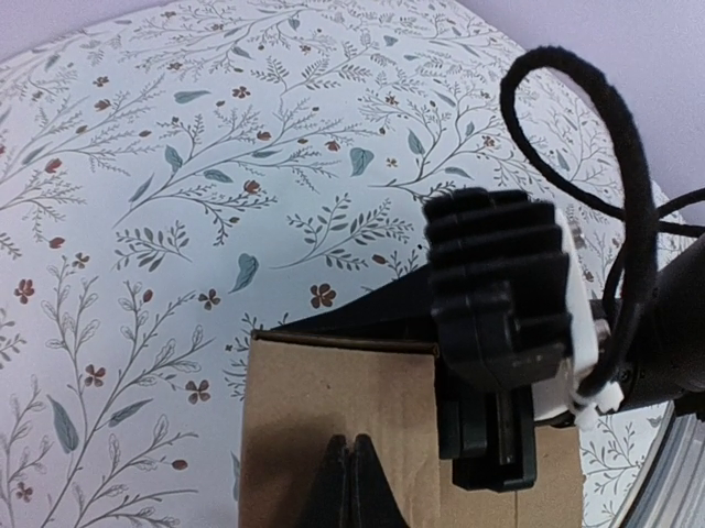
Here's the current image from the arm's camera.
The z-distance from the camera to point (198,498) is 0.157 m.
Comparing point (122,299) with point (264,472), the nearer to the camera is point (264,472).
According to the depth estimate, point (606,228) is 0.340 m from the camera.
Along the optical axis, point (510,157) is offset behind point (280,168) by 0.078 m.
